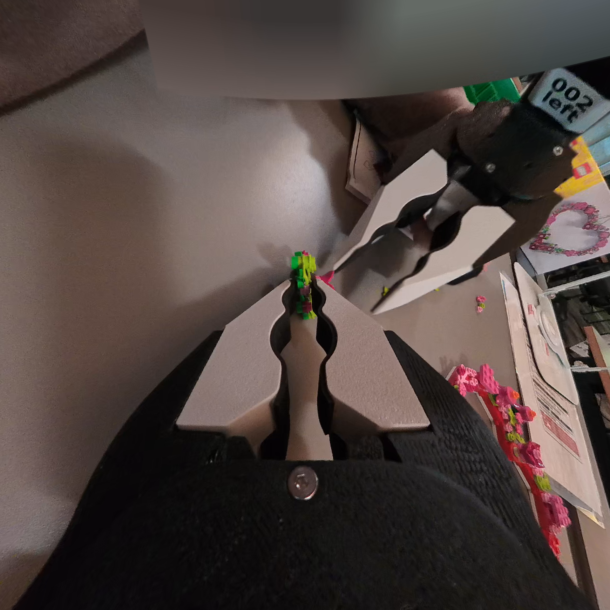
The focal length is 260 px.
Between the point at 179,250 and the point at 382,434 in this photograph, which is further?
the point at 179,250

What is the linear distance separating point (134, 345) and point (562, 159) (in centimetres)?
25.9

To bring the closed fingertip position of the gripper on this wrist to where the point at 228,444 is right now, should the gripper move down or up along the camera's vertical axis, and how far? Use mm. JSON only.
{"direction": "down", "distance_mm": 46}

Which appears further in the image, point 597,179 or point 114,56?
point 597,179

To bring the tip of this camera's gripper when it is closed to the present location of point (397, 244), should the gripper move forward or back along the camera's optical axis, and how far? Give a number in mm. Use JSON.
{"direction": "forward", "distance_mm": 107}

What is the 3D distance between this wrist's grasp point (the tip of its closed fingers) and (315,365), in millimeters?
51

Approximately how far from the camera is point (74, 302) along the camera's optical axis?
0.102 meters

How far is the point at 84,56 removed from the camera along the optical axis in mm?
125

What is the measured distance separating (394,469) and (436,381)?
0.109ft

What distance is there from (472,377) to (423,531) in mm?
240

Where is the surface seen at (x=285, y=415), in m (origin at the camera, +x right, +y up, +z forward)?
(-0.010, -0.058, 0.134)

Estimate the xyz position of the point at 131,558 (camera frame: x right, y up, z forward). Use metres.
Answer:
(-0.028, -0.041, 0.041)

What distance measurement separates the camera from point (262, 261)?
0.523ft

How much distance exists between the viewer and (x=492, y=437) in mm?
62

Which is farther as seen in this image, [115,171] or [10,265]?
[115,171]

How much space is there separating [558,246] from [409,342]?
0.532 metres

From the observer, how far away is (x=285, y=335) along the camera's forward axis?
0.107 m

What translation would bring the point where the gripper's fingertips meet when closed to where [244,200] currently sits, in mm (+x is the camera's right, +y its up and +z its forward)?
(-39, 54, 12)

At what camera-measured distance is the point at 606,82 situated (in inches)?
4.85

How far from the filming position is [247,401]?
0.230 feet

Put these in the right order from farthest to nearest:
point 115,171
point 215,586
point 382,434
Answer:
1. point 115,171
2. point 382,434
3. point 215,586

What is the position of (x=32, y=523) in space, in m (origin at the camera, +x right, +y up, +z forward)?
(-0.085, -0.068, 0.080)

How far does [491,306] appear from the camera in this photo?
0.351 m

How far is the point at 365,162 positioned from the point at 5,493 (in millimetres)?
318

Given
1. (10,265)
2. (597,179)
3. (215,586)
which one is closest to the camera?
(215,586)

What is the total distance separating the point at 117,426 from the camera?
0.321 ft

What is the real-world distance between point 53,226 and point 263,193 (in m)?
0.113
